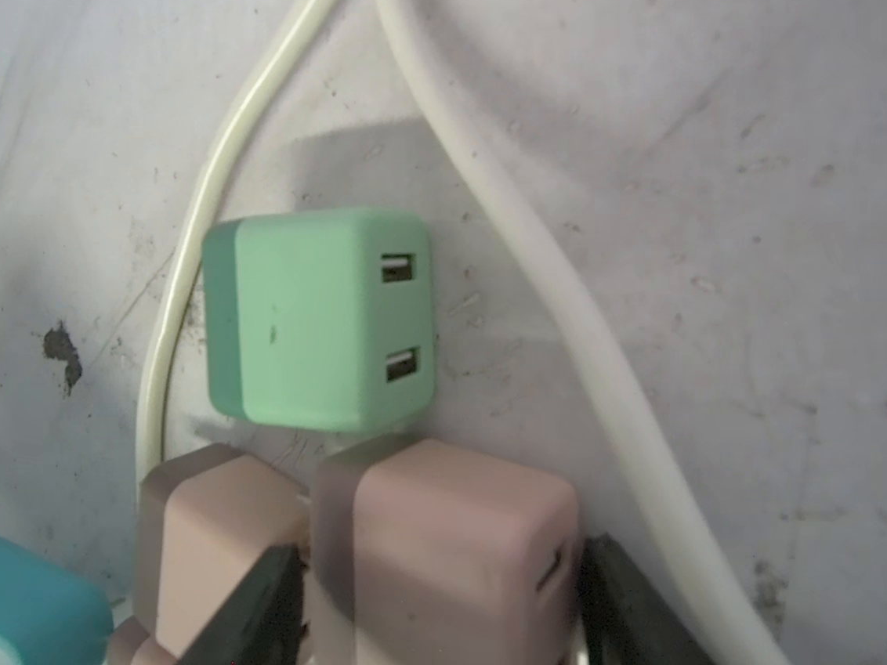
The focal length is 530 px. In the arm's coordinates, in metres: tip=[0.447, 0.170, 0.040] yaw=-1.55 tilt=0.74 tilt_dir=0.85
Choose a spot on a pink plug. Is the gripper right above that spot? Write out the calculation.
Pink plug: pixel (449, 587)
Spot straight below the gripper: (429, 569)
Offset right in the image ~ 0.009 m
Offset up in the image ~ 0.003 m
Image right, in the arm's axes = (cos(yaw), sin(yaw)) = (cos(-1.55), sin(-1.55)) = (0.021, -1.000)
Image up, in the arm's axes = (-sin(yaw), cos(yaw)) = (1.000, 0.021)
Move = offset right * image right + offset up * image up = 0.009 * (0.021, -1.000) + 0.003 * (1.000, 0.021) = (0.003, -0.009) m
Goal = tip + move = (0.447, 0.170) + (0.003, -0.009) = (0.450, 0.161) m
Distance to move = sqrt(0.003**2 + (-0.009)**2) = 0.009 m
Lined up (within 0.02 m)? 0.009 < 0.02, so yes
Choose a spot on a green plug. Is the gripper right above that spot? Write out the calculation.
Green plug: pixel (320, 320)
Spot straight below the gripper: (429, 569)
Offset right in the image ~ -0.023 m
Offset up in the image ~ 0.040 m
Image right, in the arm's axes = (cos(yaw), sin(yaw)) = (cos(-1.55), sin(-1.55)) = (0.021, -1.000)
Image up, in the arm's axes = (-sin(yaw), cos(yaw)) = (1.000, 0.021)
Move = offset right * image right + offset up * image up = -0.023 * (0.021, -1.000) + 0.040 * (1.000, 0.021) = (0.040, 0.024) m
Goal = tip + move = (0.447, 0.170) + (0.040, 0.024) = (0.487, 0.194) m
Distance to move = sqrt(0.040**2 + 0.024**2) = 0.047 m
Lined up (within 0.02 m)? 0.047 >= 0.02, so no
